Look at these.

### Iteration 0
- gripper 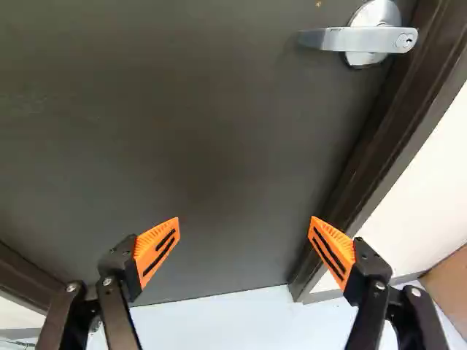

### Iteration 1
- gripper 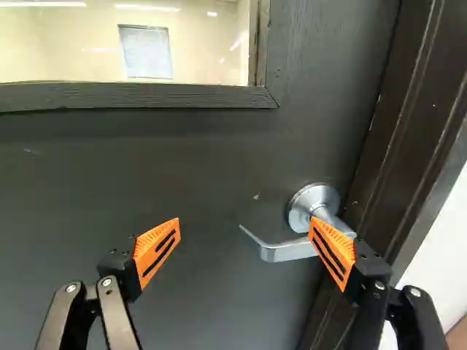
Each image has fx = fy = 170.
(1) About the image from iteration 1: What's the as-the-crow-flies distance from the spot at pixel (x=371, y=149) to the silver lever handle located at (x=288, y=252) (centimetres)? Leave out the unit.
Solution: 17.8
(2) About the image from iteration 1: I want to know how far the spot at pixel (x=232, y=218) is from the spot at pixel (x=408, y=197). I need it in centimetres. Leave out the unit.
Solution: 21.7
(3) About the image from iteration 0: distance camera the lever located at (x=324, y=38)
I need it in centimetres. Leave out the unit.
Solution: 20.3
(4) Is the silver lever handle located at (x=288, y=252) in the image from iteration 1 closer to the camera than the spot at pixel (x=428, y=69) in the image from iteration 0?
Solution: yes
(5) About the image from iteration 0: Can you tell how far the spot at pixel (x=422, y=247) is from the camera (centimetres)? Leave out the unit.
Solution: 63.5
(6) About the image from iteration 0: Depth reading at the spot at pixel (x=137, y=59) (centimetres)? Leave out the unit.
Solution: 23.8
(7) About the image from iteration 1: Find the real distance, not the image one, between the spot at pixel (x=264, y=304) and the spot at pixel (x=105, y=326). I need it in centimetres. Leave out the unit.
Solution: 33.6
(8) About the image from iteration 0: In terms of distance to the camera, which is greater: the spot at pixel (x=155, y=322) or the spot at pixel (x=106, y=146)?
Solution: spot at pixel (x=155, y=322)
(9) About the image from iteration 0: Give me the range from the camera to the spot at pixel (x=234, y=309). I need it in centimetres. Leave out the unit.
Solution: 78.0
